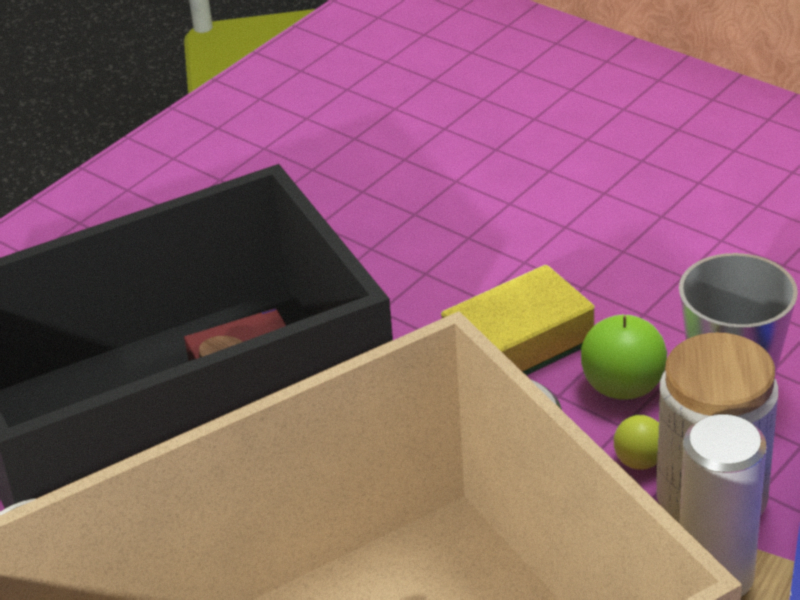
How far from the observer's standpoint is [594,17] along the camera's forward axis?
1.87 meters

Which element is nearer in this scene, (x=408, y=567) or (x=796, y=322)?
(x=408, y=567)

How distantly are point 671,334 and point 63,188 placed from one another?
580 mm

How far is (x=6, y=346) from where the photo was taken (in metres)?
1.47

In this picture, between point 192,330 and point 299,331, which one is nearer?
point 299,331

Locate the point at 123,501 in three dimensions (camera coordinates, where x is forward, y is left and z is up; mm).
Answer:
(1189, 176, -128)

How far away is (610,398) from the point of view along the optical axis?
144.9cm

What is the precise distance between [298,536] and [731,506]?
0.982 feet

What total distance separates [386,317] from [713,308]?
25.9 cm

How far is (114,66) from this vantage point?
11.799 ft

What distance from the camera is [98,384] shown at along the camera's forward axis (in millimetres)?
1493

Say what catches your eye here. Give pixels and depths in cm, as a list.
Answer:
- sponge (531, 318): 146.6 cm

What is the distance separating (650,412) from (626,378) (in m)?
0.04

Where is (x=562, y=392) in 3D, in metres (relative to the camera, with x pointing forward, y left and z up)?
(1.457, -0.127, -0.072)

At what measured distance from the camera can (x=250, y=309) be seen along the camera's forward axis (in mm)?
1554

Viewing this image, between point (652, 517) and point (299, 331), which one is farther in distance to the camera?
point (299, 331)

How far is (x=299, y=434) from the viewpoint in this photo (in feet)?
4.08

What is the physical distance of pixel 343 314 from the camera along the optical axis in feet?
4.46
